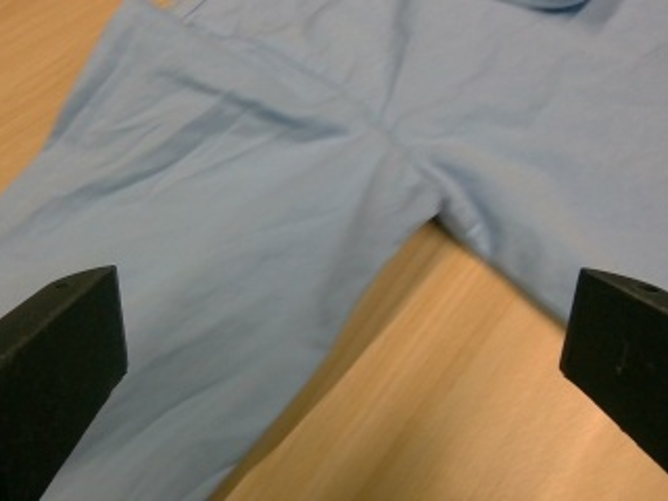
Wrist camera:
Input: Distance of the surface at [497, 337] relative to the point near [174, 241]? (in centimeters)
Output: 13 centimetres
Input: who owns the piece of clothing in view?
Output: can't tell from the photo
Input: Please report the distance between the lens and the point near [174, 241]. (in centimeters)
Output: 18 centimetres
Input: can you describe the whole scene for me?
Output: a light blue garment, likely a shirt, is spread out on a wooden surface with some wrinkles and a visible seam. two dark gripper fingers poke in from the left and right edges. the wood shows through in the gap at the bottom and in the top left corner.
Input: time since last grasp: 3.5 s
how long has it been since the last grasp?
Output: it's been 3.5 seconds since the last grasp.
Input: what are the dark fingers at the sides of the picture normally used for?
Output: they're normally used for gripping and picking things up.
